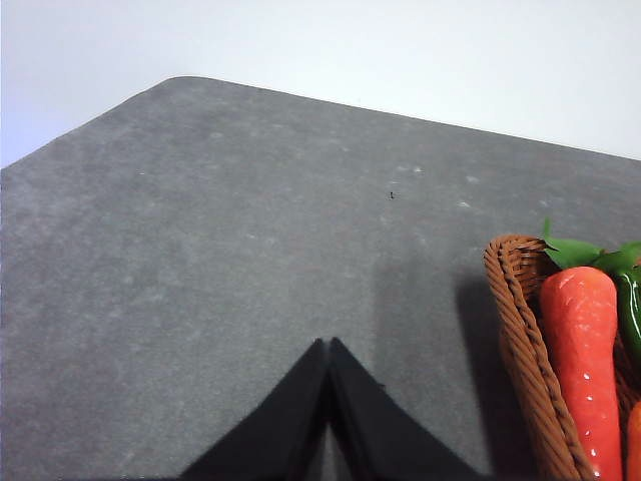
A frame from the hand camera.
Can you measure the surface at 107,94 to the surface at 53,198 (inches)? Roughly is fine.

18 in.

Depth check: is the surface at 107,94 in front of the surface at 117,460 from the camera's point of view? (Y/N)

N.

Could you estimate how far the surface at 591,51 is from the camera (inches)? Roughly is fine.

26 in.

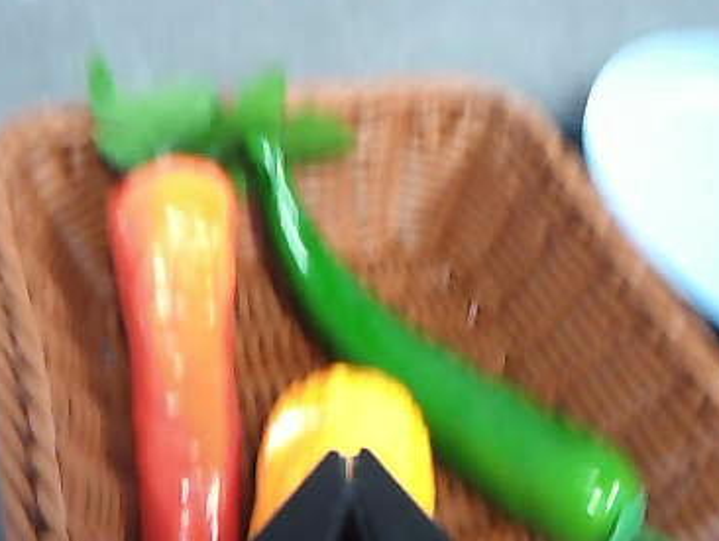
Can you measure the surface at 598,494 to the surface at 417,345 (inches)? Roughly is fine.

3 in.

Depth check: is the surface at 40,134 in front of the surface at 596,113 from the camera's point of view? (Y/N)

Y.

Could you estimate how far the surface at 609,427 is from the camera (inches)? Roughly is fine.

11 in.

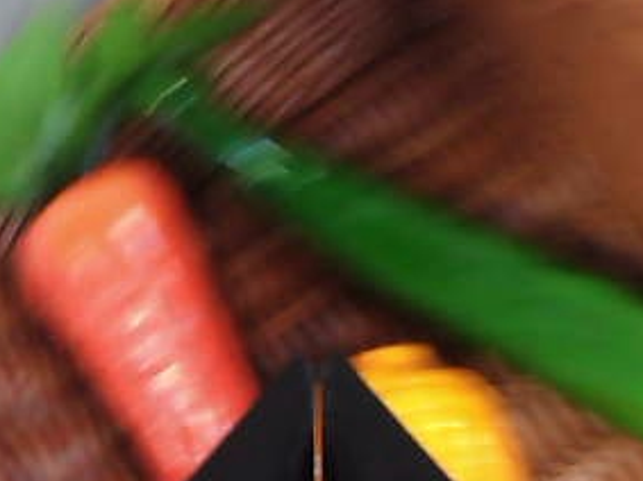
Depth check: is the surface at 569,193 in front of the surface at 271,457 from the camera's point of view? (Y/N)

N.

Could you estimate how far the surface at 355,307 is from the camera (inches)? Roughly is fine.

11 in.

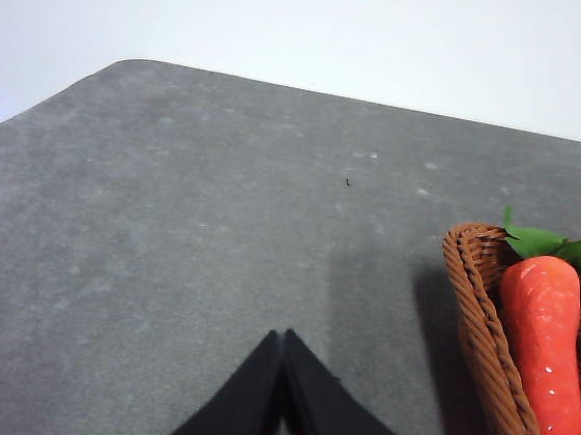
Depth check: is the surface at 140,56 in front of the surface at 471,171 from the camera's point of view? (Y/N)

N.

Could you estimate how far the surface at 76,419 is from the camera (inches)? Roughly is fine.

9 in.

